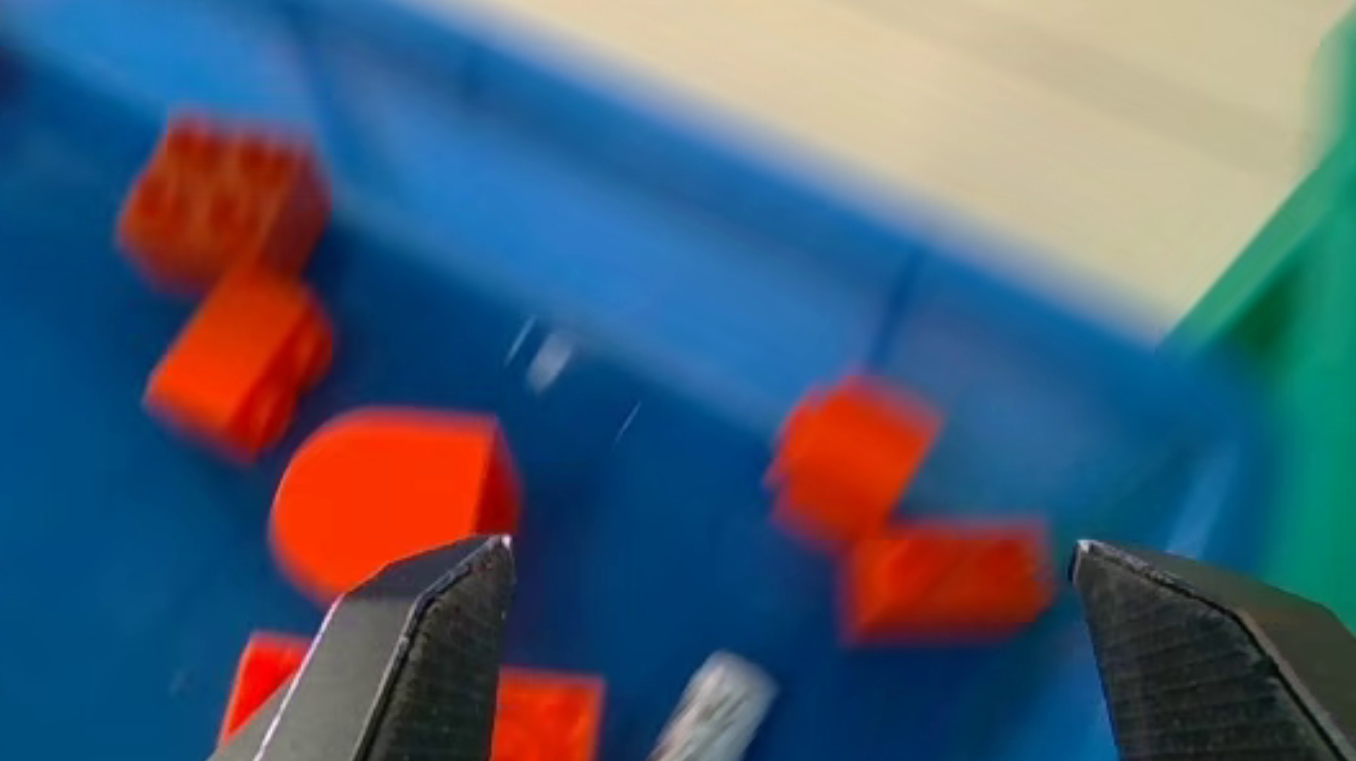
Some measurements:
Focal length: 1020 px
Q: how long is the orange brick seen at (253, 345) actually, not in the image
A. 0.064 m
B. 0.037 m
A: B.
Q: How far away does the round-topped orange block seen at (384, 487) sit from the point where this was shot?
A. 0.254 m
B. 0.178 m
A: B.
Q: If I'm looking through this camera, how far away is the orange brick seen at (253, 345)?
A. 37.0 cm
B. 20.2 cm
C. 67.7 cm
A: B.
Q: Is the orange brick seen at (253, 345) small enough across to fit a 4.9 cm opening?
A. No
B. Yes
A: B.
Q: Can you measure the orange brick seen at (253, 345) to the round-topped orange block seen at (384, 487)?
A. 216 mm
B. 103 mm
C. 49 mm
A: C.
